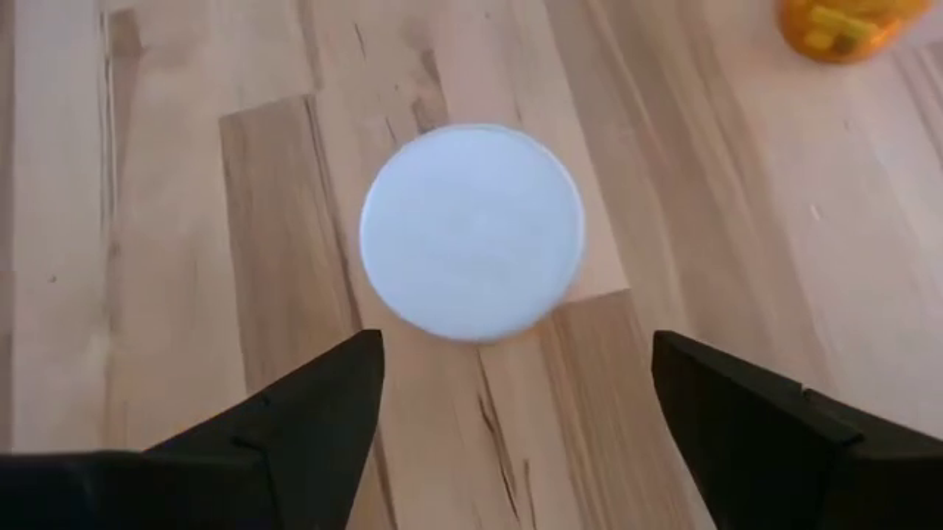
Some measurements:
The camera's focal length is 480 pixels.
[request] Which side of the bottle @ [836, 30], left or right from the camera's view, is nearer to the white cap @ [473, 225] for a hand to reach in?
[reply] left
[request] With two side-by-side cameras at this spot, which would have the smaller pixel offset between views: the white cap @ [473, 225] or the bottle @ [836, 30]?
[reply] the bottle
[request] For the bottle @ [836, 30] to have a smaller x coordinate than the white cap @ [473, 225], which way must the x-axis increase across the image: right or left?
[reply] left
